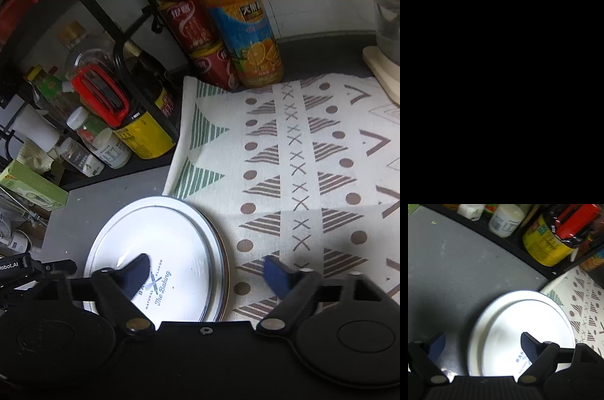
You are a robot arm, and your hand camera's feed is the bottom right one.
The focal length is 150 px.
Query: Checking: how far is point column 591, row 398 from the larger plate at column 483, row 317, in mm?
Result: about 170 mm
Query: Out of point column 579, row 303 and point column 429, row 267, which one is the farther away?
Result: point column 579, row 303
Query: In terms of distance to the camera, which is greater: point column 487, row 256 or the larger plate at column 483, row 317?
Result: point column 487, row 256
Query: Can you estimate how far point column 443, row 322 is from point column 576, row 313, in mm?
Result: about 299 mm
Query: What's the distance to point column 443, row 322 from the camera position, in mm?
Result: about 211 mm
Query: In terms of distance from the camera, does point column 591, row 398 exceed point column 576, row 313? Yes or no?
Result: no
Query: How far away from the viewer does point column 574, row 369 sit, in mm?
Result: about 67 mm
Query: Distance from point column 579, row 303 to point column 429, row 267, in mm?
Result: about 351 mm
